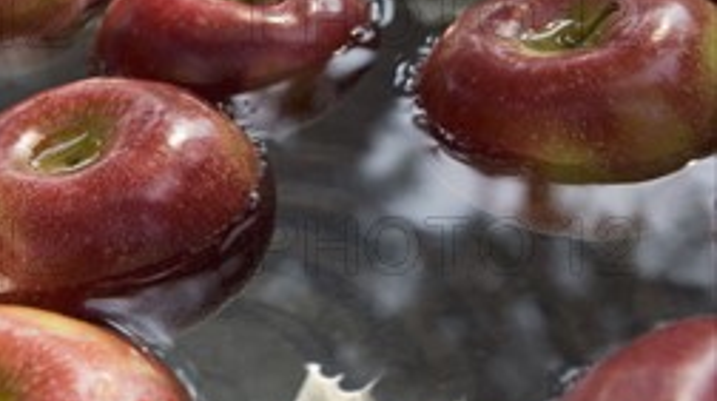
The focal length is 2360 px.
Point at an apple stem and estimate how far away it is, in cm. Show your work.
Location: (573, 29)
Endpoints: (527, 44), (618, 9)
Size in the image = √((618 − 527)² + (44 − 9)²) = 97 px
True size ≈ 2.1 cm
Depth = focal length × true size / size in the image = 2360 × 2.1 / 97 = 51.1 cm
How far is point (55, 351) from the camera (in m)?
0.411
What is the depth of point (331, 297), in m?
0.458
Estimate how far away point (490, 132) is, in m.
0.491
